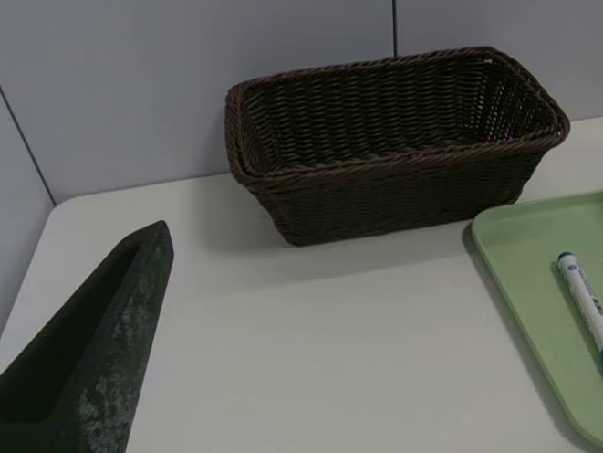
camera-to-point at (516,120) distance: 22.5 in.
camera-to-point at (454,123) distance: 26.0 in.
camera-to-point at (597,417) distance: 14.7 in.
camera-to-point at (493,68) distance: 24.2 in.
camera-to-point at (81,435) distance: 3.1 in.
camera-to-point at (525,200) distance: 22.8 in.
